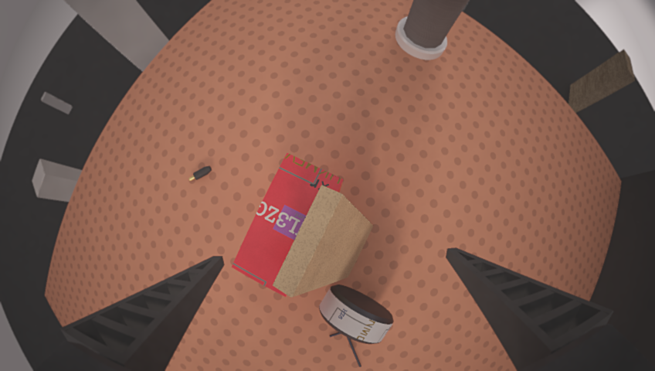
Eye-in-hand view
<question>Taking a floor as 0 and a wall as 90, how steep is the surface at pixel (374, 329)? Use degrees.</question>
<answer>Approx. 21°.</answer>
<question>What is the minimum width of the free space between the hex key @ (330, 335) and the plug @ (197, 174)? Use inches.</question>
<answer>Approx. 11.0 in.</answer>
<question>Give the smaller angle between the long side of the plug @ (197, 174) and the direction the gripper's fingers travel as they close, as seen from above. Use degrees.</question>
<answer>Approx. 23°.</answer>
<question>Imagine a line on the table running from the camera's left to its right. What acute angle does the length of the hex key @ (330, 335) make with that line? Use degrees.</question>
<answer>Approx. 70°.</answer>
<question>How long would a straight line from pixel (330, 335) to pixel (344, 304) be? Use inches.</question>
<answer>Approx. 4.1 in.</answer>
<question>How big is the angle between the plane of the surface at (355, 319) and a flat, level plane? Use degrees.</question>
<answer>Approx. 12°.</answer>
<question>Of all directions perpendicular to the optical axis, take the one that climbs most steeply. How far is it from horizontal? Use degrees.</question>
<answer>Approx. 8°.</answer>
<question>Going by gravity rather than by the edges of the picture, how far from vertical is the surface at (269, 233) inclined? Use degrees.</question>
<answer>Approx. 90°.</answer>
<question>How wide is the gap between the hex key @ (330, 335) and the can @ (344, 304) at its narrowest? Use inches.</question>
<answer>Approx. 0.9 in.</answer>
